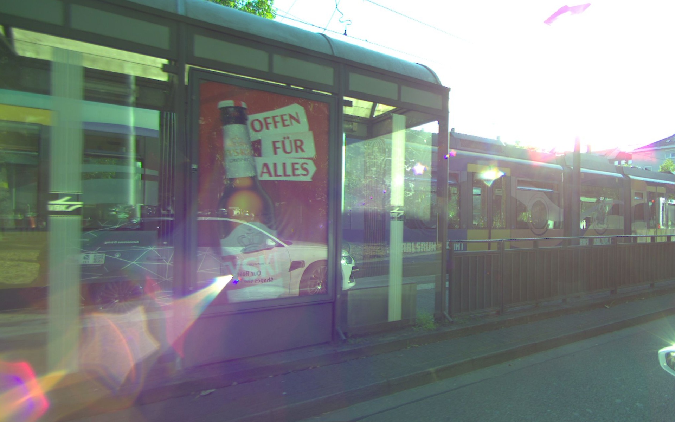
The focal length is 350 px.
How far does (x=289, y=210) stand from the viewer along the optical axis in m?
3.06

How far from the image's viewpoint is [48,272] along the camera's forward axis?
429 centimetres

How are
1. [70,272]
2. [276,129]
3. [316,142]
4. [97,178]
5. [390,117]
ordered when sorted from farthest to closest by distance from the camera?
[70,272] → [390,117] → [316,142] → [276,129] → [97,178]

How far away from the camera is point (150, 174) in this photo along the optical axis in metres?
4.89

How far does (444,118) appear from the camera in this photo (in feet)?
12.8

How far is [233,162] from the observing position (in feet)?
9.24

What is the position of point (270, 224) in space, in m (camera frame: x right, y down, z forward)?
(-0.59, 0.09, 2.96)

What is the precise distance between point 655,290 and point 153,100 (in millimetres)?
8677

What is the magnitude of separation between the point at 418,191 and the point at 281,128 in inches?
184

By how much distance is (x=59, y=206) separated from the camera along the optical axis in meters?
2.27

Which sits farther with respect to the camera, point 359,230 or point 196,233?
point 359,230

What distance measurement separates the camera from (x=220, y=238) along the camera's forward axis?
2780mm

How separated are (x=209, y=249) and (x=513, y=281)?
3.81 m

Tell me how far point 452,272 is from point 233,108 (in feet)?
9.56

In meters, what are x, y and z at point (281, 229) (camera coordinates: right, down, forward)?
(-0.52, 0.14, 3.02)

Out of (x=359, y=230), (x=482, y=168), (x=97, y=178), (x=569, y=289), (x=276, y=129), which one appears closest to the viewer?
(x=97, y=178)

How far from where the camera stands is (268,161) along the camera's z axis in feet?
9.64

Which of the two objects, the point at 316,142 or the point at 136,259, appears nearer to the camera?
the point at 316,142

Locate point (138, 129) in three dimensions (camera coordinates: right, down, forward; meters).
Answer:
(-2.87, -1.16, 4.93)

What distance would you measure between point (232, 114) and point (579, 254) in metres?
5.41

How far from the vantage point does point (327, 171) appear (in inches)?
126

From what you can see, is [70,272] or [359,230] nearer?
[70,272]

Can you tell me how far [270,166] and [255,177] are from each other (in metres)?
0.17
